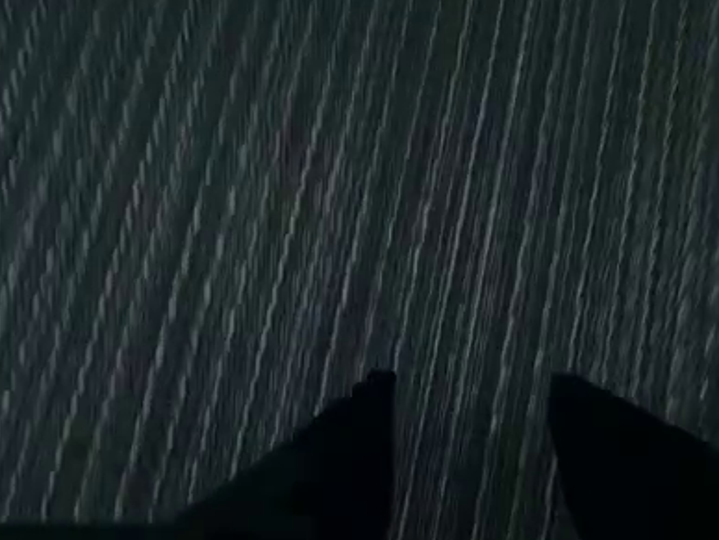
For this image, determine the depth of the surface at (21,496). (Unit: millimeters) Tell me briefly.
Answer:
Roughly 128mm.
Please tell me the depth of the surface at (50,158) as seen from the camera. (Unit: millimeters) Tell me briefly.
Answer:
Roughly 146mm.
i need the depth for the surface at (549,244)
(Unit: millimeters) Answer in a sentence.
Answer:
It's about 132mm away.
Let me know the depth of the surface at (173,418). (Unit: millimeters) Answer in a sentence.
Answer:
It's roughly 130mm from the lens.
